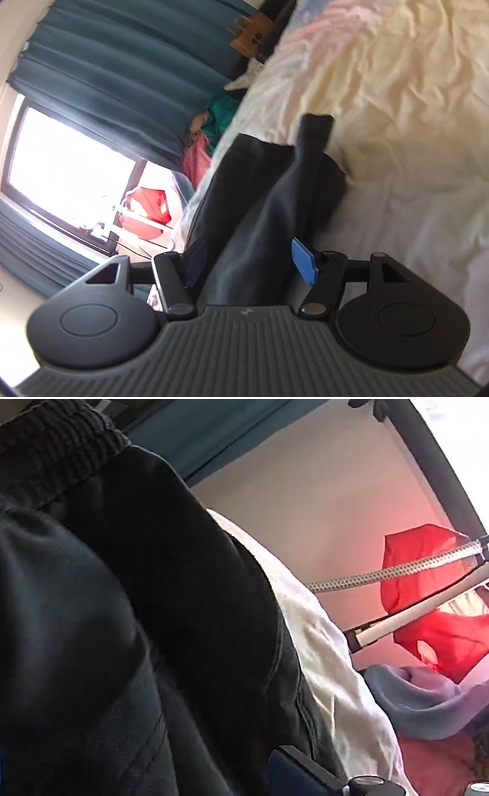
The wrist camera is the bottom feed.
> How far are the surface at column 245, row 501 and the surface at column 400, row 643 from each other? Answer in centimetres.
74.9 centimetres
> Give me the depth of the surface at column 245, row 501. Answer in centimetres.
184.6 centimetres
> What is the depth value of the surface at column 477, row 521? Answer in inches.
66.2 inches
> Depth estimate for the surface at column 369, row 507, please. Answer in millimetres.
1735 millimetres
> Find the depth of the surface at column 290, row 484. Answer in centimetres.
178.2 centimetres
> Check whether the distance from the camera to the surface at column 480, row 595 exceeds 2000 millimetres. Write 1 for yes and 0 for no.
0
